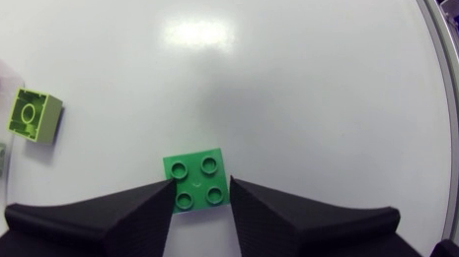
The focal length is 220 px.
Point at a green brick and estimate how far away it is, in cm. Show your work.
Position in the image: (196, 167)
Opposite edges: (191, 153), (200, 208)
Size in the image = sqrt((200 - 191)^2 + (208 - 153)^2) = 56 px
Physical size ≈ 2.9 cm
Depth = focal length * physical size / size in the image = 220 * 2.9 / 56 = 11.4 cm
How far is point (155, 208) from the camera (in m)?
0.08
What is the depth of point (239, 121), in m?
0.14
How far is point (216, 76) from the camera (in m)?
0.14
